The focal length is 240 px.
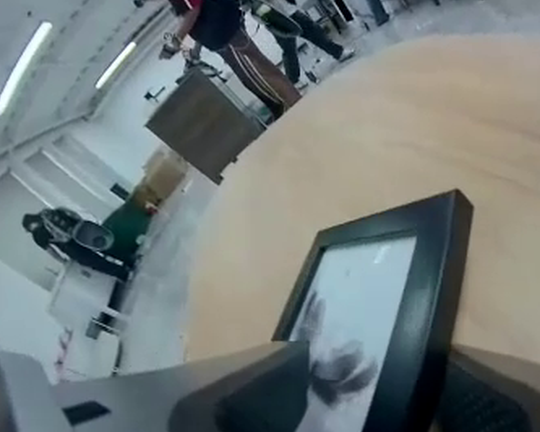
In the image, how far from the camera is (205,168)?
1.71 meters

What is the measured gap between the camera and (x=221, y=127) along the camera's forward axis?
159.4 centimetres

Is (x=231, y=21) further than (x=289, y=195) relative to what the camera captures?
Yes

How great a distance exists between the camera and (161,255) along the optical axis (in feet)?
8.69

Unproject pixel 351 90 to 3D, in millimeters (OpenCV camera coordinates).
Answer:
(110, -193, 336)

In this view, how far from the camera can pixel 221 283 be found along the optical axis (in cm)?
27.2

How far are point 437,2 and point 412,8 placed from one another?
0.51 m

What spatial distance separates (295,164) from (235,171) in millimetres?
197

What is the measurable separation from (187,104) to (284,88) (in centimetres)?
68.1

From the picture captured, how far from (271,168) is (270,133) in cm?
14.3

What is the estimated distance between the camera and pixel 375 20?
2506mm

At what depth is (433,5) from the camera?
5.983ft

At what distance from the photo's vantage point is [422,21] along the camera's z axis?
1.72 metres

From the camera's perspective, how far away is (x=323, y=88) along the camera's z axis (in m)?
0.43

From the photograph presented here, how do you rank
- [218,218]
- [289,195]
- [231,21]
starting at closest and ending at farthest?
1. [289,195]
2. [218,218]
3. [231,21]

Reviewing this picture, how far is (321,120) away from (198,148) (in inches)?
56.87

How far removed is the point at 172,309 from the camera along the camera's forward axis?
166.6cm

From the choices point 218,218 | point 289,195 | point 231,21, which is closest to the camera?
point 289,195

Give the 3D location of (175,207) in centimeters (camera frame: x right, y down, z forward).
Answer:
(-128.2, -12.2, 351.6)

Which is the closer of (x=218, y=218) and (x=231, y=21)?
(x=218, y=218)

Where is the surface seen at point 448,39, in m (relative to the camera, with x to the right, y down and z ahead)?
(0.219, -0.255, 0.234)

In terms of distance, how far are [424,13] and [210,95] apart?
2394mm
